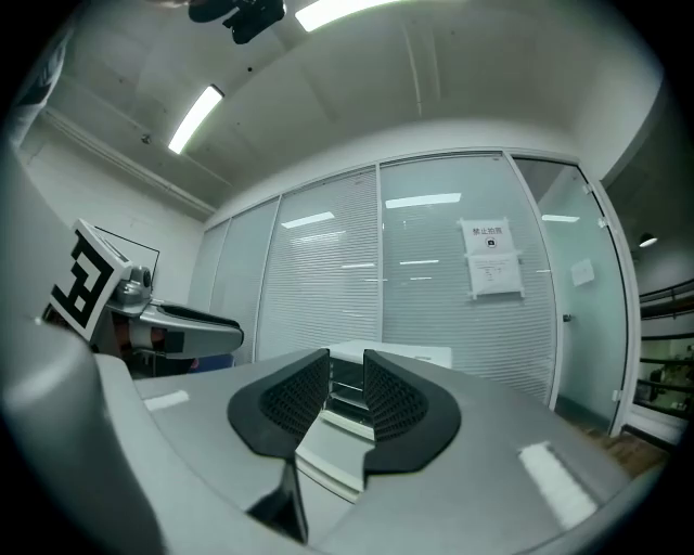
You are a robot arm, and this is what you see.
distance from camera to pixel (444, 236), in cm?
89.8 centimetres
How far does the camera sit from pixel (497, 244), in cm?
74.5 centimetres
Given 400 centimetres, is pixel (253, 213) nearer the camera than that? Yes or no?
Yes
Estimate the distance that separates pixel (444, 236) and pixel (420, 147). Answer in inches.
33.6 inches
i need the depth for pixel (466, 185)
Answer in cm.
90.3 centimetres
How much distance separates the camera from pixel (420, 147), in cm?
111.1 centimetres
